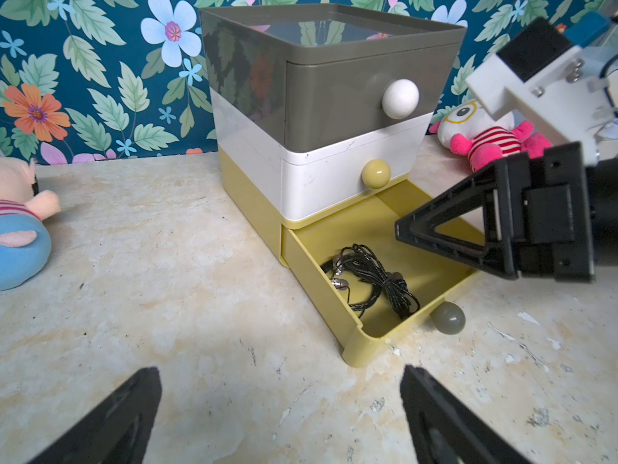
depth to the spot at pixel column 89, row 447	60 millimetres
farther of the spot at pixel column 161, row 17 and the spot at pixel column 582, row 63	the spot at pixel column 161, row 17
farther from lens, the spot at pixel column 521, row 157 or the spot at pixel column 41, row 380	the spot at pixel column 41, row 380
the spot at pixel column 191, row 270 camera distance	302 millimetres
